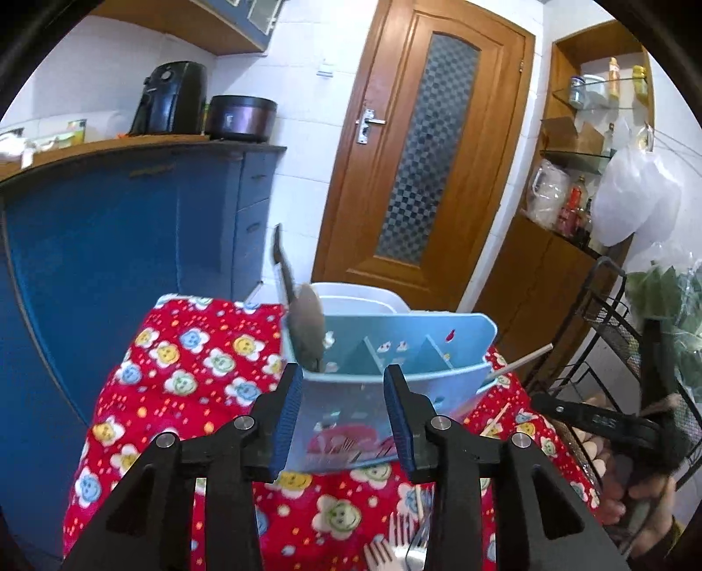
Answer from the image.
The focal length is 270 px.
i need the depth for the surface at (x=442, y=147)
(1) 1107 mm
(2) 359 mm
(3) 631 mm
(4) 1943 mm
1
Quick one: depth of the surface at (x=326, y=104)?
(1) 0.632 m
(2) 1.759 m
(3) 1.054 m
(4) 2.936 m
3
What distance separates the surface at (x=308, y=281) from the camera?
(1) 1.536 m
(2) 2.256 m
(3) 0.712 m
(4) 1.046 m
1
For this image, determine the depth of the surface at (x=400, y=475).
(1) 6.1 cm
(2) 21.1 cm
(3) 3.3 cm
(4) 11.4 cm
2
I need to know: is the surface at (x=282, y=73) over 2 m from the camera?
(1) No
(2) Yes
1
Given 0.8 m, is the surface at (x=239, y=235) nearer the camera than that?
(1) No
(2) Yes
1
